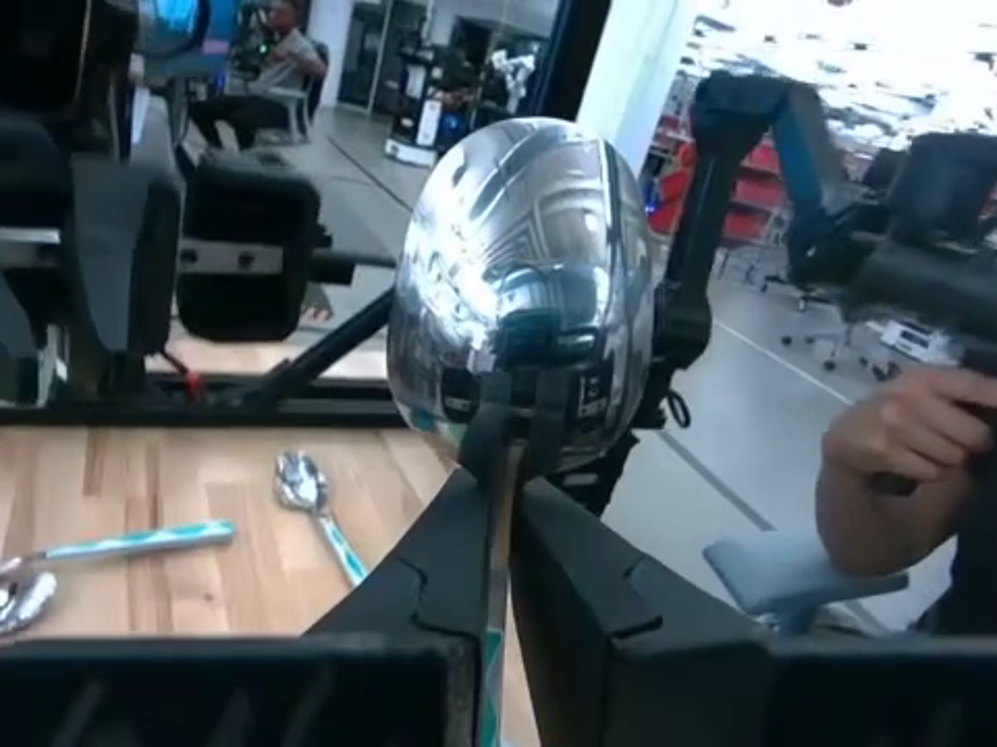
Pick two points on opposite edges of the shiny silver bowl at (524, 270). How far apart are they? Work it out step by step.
Actual span ≈ 3.7 cm
Edge pixels: (397, 275), (653, 304)
Apparent span = √((653 - 397)² + (304 - 275)²) = 258 px
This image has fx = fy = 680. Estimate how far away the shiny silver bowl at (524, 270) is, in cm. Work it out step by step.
Distance = focal length × actual span / apparent span = 680 × 3.7 / 258 = 9.8 cm
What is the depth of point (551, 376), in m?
0.090
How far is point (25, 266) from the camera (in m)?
0.185
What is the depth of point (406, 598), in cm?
6.5
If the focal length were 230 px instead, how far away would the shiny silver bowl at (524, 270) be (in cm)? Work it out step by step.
Distance = focal length × actual span / apparent span = 230 × 3.7 / 258 = 3.3 cm
